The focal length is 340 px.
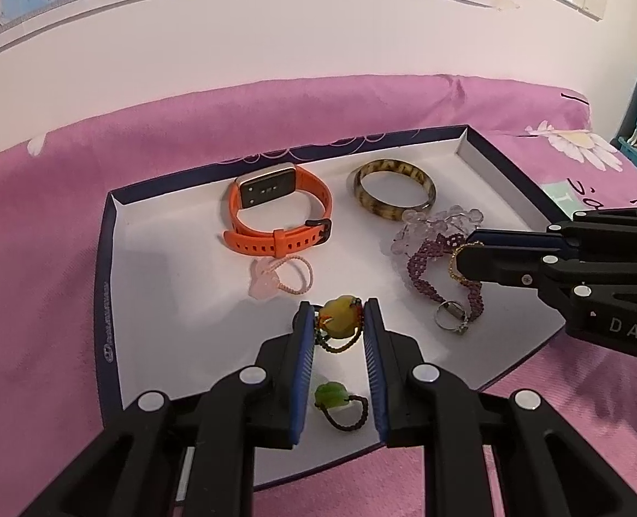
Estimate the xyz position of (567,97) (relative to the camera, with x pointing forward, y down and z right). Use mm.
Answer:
(386, -250, 402)

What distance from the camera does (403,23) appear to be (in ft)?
0.86

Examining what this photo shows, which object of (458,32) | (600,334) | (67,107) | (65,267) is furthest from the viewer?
(458,32)

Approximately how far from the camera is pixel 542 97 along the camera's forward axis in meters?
0.37

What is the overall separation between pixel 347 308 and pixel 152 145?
0.759 feet

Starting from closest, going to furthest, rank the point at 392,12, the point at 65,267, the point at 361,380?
the point at 361,380 < the point at 65,267 < the point at 392,12

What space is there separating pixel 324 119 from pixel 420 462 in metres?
0.28

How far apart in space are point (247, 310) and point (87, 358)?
0.10 metres

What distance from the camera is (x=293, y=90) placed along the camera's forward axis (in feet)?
0.90

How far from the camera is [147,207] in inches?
8.11

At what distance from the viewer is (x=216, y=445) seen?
0.06 meters

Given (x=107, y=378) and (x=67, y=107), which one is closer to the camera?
(x=107, y=378)

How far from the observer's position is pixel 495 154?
24.6 cm

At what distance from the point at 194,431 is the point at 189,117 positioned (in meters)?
0.26

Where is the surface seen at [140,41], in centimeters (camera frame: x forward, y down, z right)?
(20.2, -17.1, -15.0)

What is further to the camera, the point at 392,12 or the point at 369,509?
the point at 392,12

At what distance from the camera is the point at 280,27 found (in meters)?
0.24

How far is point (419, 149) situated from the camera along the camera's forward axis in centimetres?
26.4

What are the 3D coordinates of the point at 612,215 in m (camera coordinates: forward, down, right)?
(0.129, -0.018, 0.159)

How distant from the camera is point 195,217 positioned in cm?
21.4

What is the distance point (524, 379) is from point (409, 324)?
7.7 centimetres

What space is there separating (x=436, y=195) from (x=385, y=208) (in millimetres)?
54

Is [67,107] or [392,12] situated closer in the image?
[67,107]
